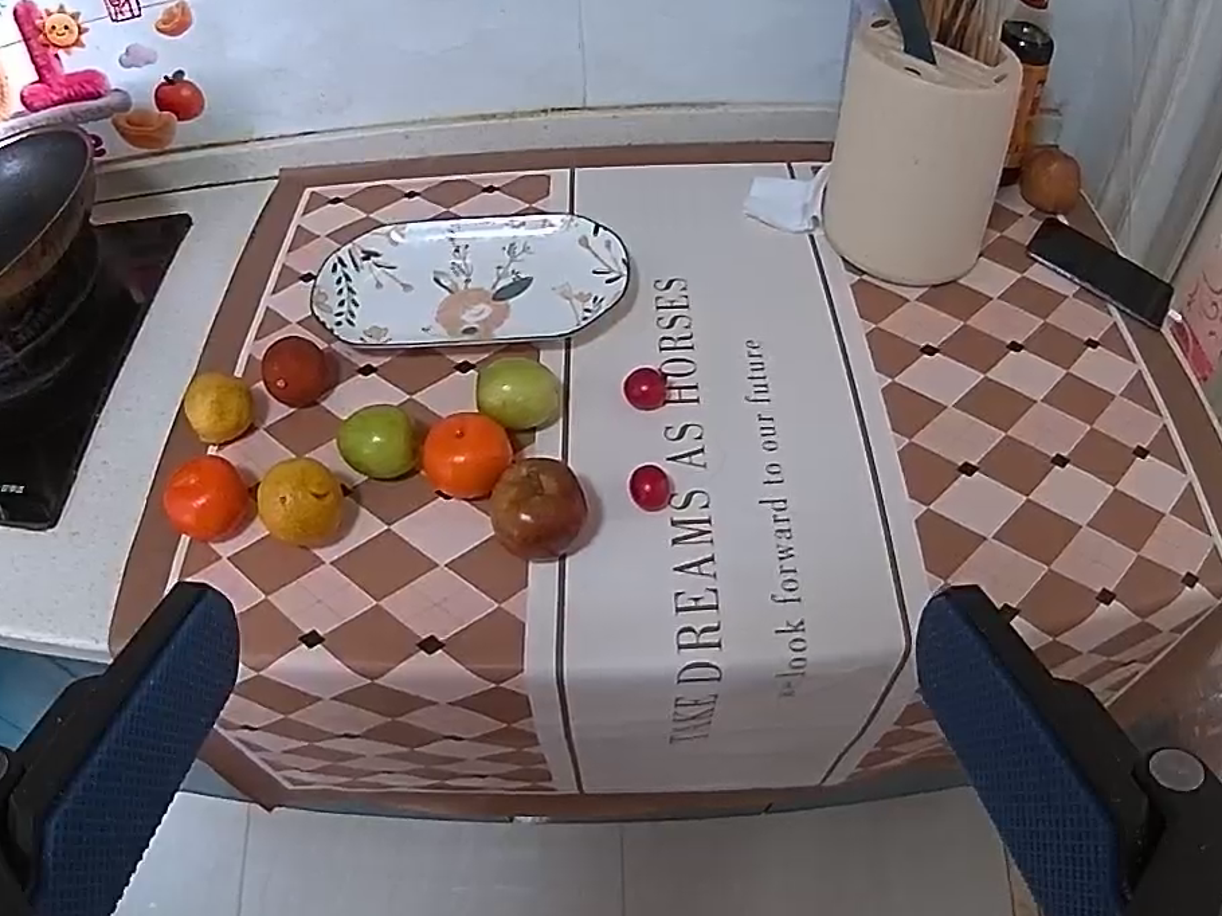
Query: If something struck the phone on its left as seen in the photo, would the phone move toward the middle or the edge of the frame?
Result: the edge
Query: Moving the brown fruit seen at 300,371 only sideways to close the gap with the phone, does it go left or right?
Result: right
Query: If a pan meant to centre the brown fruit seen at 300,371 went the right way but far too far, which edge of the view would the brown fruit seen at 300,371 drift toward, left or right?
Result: right
